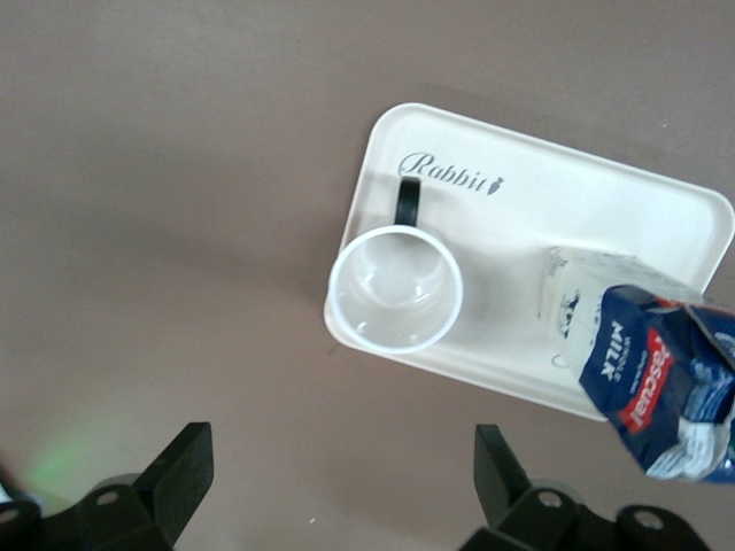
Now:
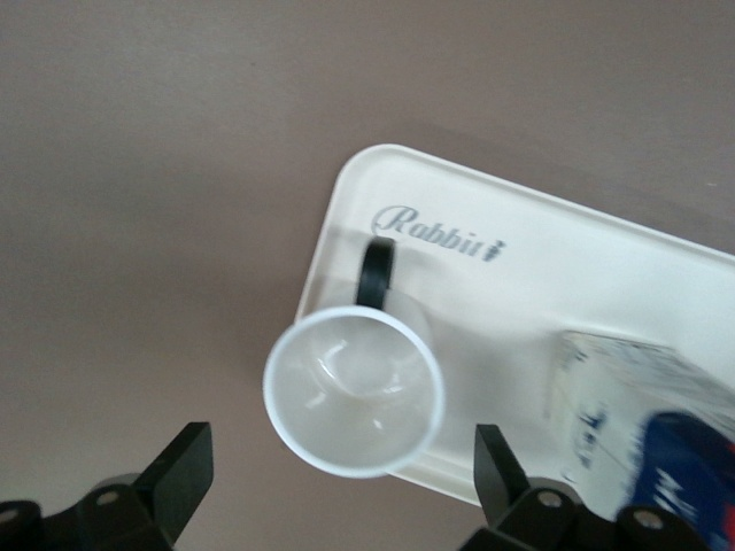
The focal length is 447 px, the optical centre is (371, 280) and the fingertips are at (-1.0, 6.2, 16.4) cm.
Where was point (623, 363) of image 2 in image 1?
[593, 264]
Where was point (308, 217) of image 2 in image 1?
[348, 165]
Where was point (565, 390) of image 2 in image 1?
[552, 290]
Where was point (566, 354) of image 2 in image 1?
[552, 264]
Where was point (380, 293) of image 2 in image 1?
[413, 218]
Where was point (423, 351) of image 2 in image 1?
[447, 257]
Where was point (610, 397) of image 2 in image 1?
[582, 284]
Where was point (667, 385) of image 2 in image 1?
[625, 275]
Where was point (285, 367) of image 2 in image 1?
[341, 279]
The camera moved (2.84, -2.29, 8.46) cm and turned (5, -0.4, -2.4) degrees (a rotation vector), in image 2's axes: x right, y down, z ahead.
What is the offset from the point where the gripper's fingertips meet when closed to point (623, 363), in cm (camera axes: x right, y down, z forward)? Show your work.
Same point in image 1: (593, 264)
Lens distortion: small
Corrected for the turn = (593, 264) rotated by (-5, 0.4, 2.4) degrees = (597, 312)
Disparity in y = 312 - 363 = -51 px
Pixels from centre = 312 - 280 = 32 px
Depth = (focal length · move down - pixels from centre · move ahead) / disparity = (447 · (-2.29) - 32 · 8.46) / (-51) = (-1023.63 - 270.72) / (-51) = -1294.35 / (-51) = 25.4 cm
Right of the camera ≈ 14.5 cm
Down from the camera ≈ 4.8 cm
From the fingertips = (right, down, depth) - fingertips = (14.5, 4.8, 25.4) - (-1.0, 6.2, 16.4) = (15.5, -1.4, 9.0) cm
Between the fingers? no
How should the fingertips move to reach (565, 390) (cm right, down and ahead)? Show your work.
Same point in image 1: (552, 290)
Lens distortion: small
Corrected for the turn = (552, 290) rotated by (-5, 0.4, 2.4) degrees = (555, 337)
Disparity in y = 337 - 390 = -53 px
Pixels from centre = 337 - 280 = 57 px
Depth = (focal length · move down - pixels from centre · move ahead) / disparity = (447 · (-2.29) - 57 · 8.46) / (-53) = (-1023.63 - 482.22) / (-53) = -1505.85 / (-53) = 28.4 cm
Right of the camera ≈ 12.4 cm
Down from the camera ≈ 7.1 cm
From the fingertips = (right, down, depth) - fingertips = (12.4, 7.1, 28.4) - (-1.0, 6.2, 16.4) = (13.4, 0.9, 12.0) cm
Between the fingers? no
